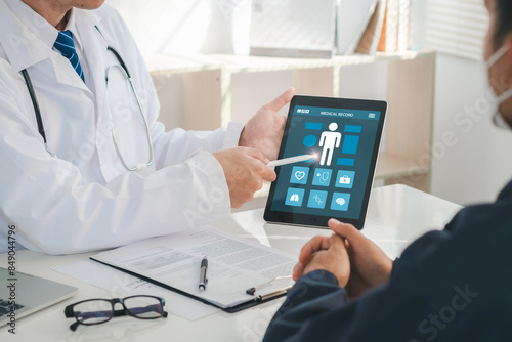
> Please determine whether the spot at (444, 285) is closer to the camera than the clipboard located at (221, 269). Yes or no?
yes
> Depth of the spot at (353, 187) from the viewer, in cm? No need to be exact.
179 cm from the camera.
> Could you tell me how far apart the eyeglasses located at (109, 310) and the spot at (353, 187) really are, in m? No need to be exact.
I get 0.50 m.
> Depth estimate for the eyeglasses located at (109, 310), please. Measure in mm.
The eyeglasses located at (109, 310) sits about 1479 mm away.
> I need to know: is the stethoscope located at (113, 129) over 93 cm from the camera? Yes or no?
yes
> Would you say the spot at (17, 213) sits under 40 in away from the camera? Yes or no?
no
